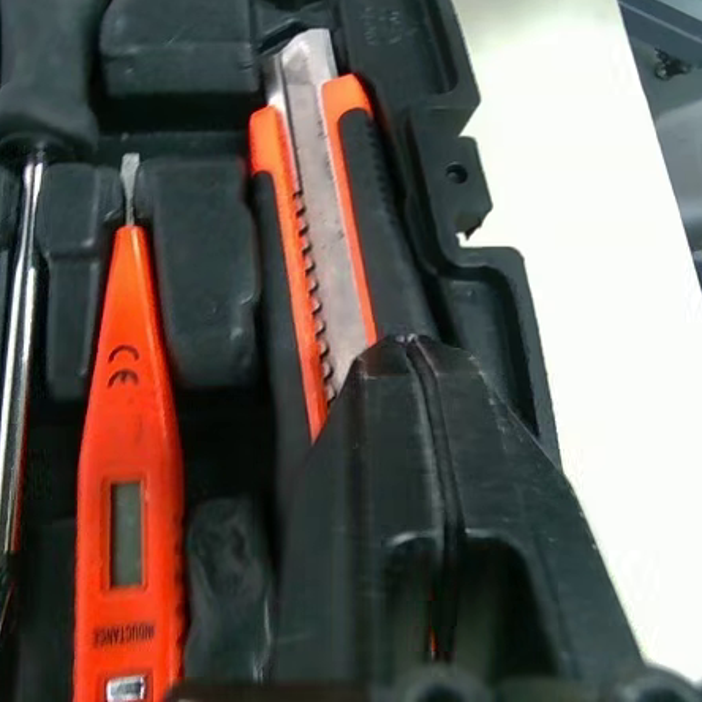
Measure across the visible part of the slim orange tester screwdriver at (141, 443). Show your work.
True span ≈ 1.7 cm
Edge pixels: (81, 443), (180, 444)
Apparent span = √((180 - 81)² + (444 - 443)²) = 99 px
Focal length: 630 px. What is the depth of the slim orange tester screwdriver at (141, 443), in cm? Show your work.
Depth = focal length · true span / apparent span = 630 · 1.7 / 99 = 10.8 cm
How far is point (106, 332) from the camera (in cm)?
11.5
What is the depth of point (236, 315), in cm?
11.9
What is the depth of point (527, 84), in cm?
18.1
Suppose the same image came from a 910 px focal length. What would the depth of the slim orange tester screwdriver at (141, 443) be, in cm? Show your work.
Depth = focal length · true span / apparent span = 910 · 1.7 / 99 = 15.6 cm
